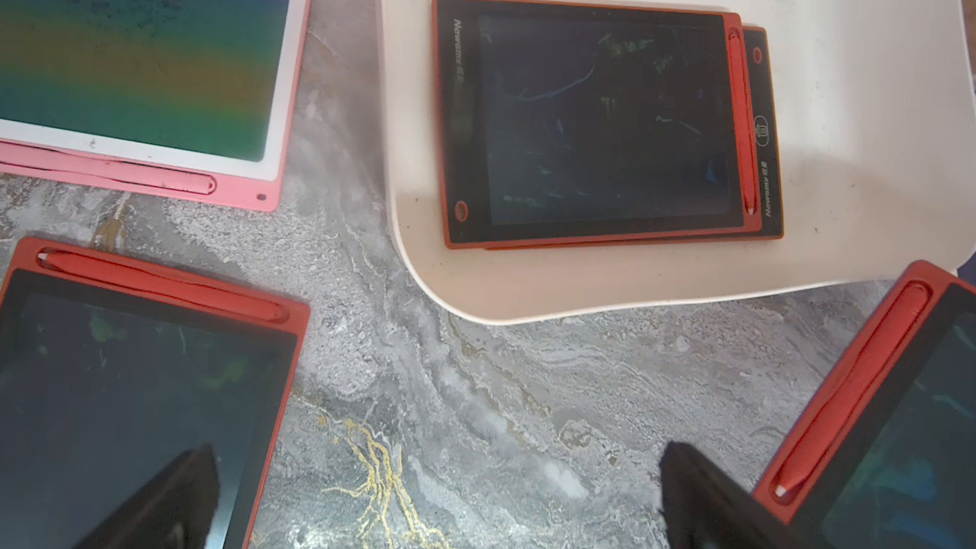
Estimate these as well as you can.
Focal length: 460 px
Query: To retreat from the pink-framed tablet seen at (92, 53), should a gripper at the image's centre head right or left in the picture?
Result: right
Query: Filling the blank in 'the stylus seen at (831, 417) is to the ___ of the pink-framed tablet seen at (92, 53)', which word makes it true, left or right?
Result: right
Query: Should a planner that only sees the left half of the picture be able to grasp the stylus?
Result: no
